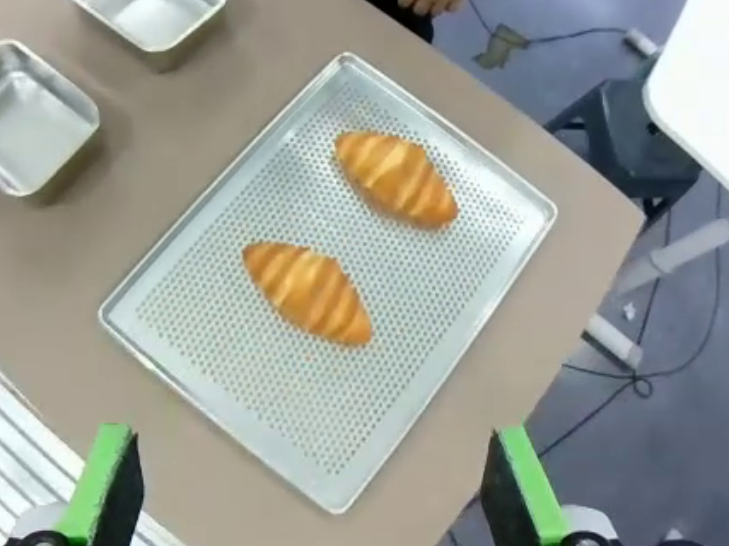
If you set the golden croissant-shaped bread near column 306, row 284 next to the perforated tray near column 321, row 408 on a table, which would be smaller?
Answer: the golden croissant-shaped bread
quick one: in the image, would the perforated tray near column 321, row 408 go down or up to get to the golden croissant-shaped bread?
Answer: up
